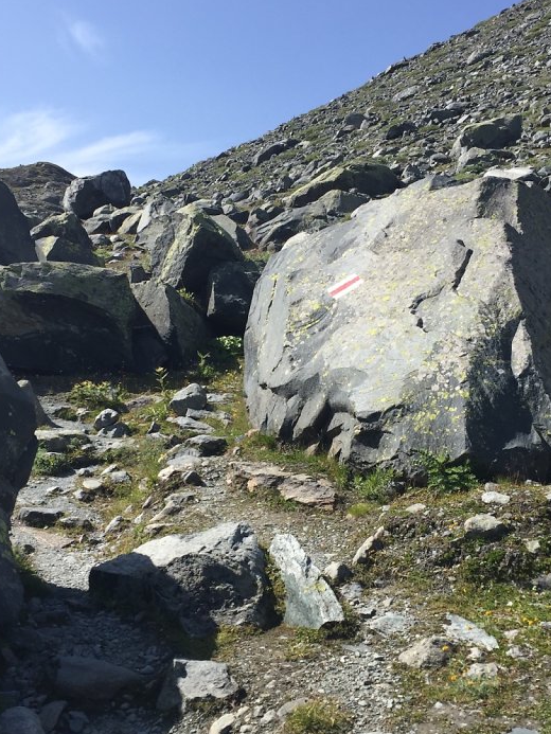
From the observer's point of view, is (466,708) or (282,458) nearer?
(466,708)

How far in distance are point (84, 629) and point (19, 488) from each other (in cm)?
220

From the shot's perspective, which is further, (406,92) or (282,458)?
(406,92)

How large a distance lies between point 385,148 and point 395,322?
3663 cm

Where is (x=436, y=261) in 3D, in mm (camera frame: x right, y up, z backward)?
(2625, 1739, -12992)

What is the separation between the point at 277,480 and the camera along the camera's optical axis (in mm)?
11683

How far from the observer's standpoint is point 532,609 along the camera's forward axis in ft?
26.2

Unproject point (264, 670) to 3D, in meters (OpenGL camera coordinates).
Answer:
(-0.11, -2.99, -7.71)

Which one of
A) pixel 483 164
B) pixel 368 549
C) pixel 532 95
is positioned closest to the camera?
pixel 368 549

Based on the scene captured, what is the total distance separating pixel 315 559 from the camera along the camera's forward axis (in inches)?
377

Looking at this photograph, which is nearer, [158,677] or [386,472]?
[158,677]

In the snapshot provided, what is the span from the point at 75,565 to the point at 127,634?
2293mm

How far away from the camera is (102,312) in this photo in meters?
19.6

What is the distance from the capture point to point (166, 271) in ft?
76.3

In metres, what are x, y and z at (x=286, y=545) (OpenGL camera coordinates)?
(0.13, -2.17, -9.50)

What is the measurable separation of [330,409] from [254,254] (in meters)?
17.9

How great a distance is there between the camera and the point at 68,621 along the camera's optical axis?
29.5ft

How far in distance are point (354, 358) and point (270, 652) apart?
17.8 feet

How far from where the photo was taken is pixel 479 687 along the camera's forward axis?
681cm

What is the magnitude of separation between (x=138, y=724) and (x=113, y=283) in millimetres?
14217

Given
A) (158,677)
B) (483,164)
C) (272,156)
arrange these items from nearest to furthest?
(158,677)
(483,164)
(272,156)

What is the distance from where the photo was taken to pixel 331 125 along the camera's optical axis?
64657 mm

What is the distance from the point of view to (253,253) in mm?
29808
